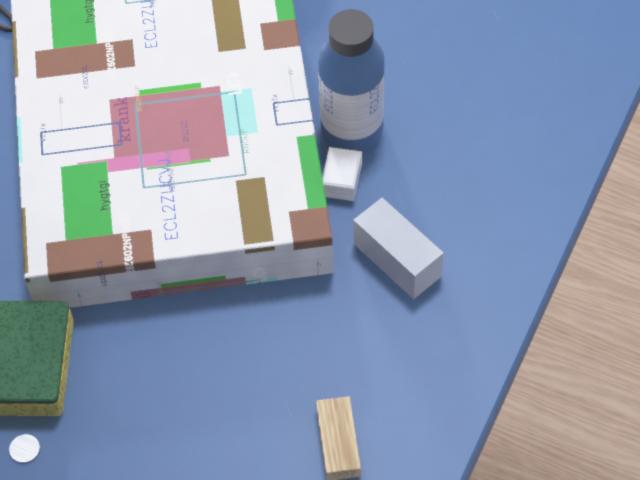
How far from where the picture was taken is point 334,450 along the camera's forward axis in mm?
1016

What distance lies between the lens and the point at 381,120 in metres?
1.141

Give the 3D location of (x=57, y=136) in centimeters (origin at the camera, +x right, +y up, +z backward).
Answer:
(-18.0, 7.1, -110.5)

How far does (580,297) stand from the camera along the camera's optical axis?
1.854 metres

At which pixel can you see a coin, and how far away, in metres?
(24, 448), 1.034 metres

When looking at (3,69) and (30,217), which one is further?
(3,69)

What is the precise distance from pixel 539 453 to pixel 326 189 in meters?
0.728

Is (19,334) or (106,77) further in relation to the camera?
(106,77)

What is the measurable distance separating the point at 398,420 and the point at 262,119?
23.0 cm

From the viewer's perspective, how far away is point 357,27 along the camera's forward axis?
1065 millimetres

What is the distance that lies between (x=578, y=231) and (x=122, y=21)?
0.358 m

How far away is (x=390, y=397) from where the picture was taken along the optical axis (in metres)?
1.049

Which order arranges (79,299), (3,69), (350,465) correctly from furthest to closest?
(3,69) > (79,299) > (350,465)

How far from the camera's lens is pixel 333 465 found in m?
1.011

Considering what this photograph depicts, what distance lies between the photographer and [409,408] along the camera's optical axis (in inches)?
41.11

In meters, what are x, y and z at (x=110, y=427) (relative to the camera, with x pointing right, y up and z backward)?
(-0.136, -0.121, -1.042)

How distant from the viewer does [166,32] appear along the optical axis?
115.0 cm

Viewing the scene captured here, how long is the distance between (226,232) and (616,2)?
0.368m
